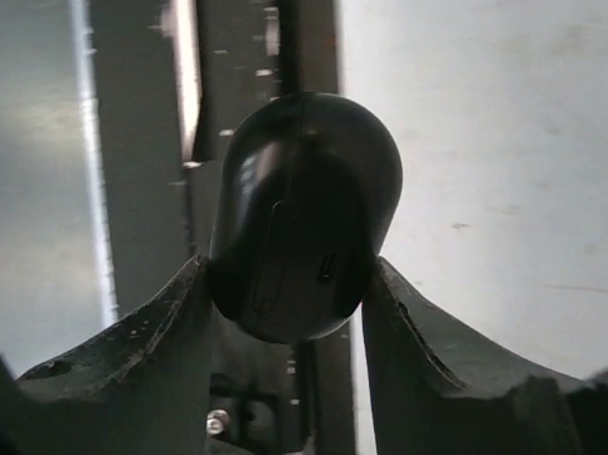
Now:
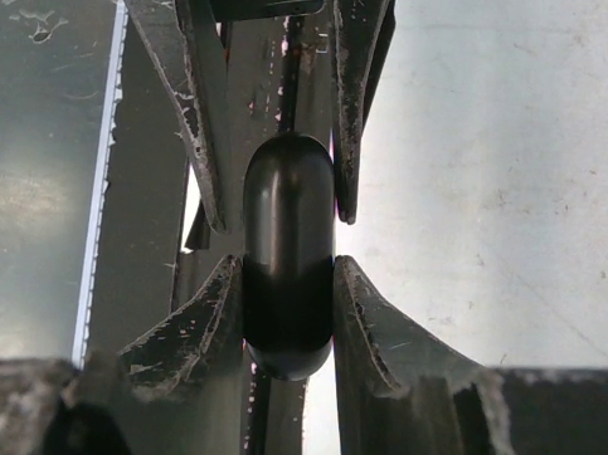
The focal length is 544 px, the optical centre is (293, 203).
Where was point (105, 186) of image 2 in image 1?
[96, 104]
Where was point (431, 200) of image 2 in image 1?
[478, 56]
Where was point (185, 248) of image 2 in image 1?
[190, 162]
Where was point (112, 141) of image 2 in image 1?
[91, 49]
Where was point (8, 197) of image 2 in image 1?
[4, 133]
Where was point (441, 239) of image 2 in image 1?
[496, 106]
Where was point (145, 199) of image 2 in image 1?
[137, 111]
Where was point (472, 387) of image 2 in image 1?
on the gripper
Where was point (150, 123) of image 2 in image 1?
[126, 20]
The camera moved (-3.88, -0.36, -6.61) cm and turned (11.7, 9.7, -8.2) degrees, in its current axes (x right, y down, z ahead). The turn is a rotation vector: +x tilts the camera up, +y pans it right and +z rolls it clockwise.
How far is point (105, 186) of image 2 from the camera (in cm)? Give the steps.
Match in image 1: (96, 104)
Lens distortion: small
Without the rotation = (96, 104) rotated by (-11.7, -9.7, 8.2) degrees = (-1, 177)
Parallax in x = -1 - 105 = -106 px
Pixels from centre = -1 - 293 = -294 px
Depth = (focal length * move right - pixels from centre * move ahead) / parallax = (544 * (-3.88) - (-294) * (-6.61)) / (-106) = (-2110.72 - 1943.34) / (-106) = -4054.06 / (-106) = 38.2 cm
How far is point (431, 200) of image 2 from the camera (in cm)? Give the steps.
Match in image 1: (478, 56)
Lens distortion: small
Without the rotation = (478, 56) rotated by (-11.7, -9.7, 8.2) degrees = (386, 193)
Parallax in x = 386 - 431 = -45 px
Pixels from centre = 386 - 293 = 93 px
Depth = (focal length * move right - pixels from centre * move ahead) / parallax = (544 * (-3.88) - 93 * (-6.61)) / (-45) = (-2110.72 - (-614.73)) / (-45) = -1495.99 / (-45) = 33.2 cm
